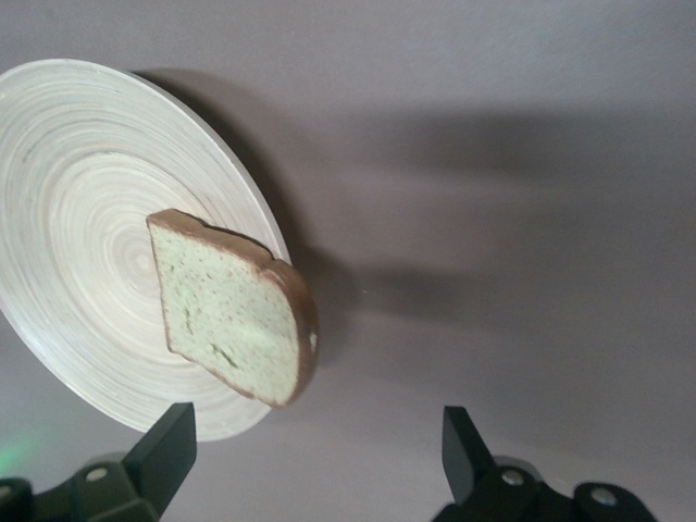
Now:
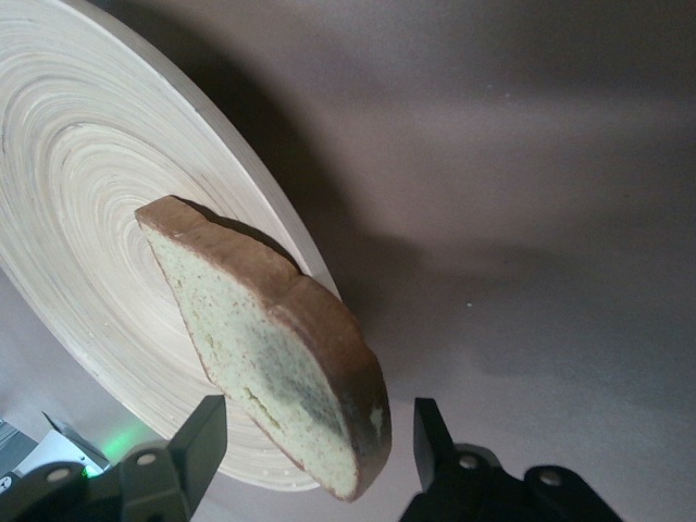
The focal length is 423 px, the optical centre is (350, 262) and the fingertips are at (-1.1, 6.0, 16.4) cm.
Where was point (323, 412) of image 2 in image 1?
[281, 337]
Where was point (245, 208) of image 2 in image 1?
[237, 219]
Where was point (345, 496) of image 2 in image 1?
[285, 402]
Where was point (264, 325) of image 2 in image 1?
[252, 285]
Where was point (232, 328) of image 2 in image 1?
[219, 294]
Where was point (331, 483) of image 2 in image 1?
[275, 396]
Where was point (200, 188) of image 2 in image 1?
[201, 206]
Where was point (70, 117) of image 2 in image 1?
[102, 147]
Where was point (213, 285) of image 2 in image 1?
[213, 264]
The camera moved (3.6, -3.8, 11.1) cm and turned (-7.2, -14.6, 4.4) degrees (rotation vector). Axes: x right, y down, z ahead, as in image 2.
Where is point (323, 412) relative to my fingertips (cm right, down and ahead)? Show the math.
In image 1: (281, 337)
Lens distortion: small
Corrected for the turn = (281, 337) rotated by (7.2, 14.6, -4.4) degrees = (394, 283)
Disparity in y = 283 - 412 = -129 px
Pixels from centre = 283 - 262 = 21 px
Depth = (focal length * move down - pixels from centre * move ahead) / disparity = (423 * (-3.8) - 21 * 11.1) / (-129) = (-1607.4 - 233.1) / (-129) = -1840.5 / (-129) = 14.3 cm
Right of the camera = (x - centre x) * depth / focal length = (323 - 350) * 14.3 / 423 = -0.9 cm
Down from the camera = (y - centre y) * depth / focal length = (412 - 262) * 14.3 / 423 = 5.1 cm
From the fingertips = (right, down, depth) - fingertips = (-0.9, 5.1, 14.3) - (-1.1, 6.0, 16.4) = (0.2, -0.9, -2.1) cm
Between the fingers? maybe
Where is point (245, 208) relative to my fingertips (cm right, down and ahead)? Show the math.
In image 1: (237, 219)
Lens distortion: small
Corrected for the turn = (237, 219) rotated by (7.2, 14.6, -4.4) degrees = (341, 171)
Disparity in x = 341 - 245 = 96 px
Pixels from centre = 341 - 350 = -9 px
Depth = (focal length * move right - pixels from centre * move ahead) / disparity = (423 * 3.6 - (-9) * 11.1) / 96 = (1522.8 - (-99.9)) / 96 = 1622.7 / 96 = 16.9 cm
Right of the camera = (x - centre x) * depth / focal length = (245 - 350) * 16.9 / 423 = -4.2 cm
Down from the camera = (y - centre y) * depth / focal length = (208 - 262) * 16.9 / 423 = -2.2 cm
From the fingertips = (right, down, depth) - fingertips = (-4.2, -2.2, 16.9) - (-1.1, 6.0, 16.4) = (-3.1, -8.2, 0.5) cm
Between the fingers? no
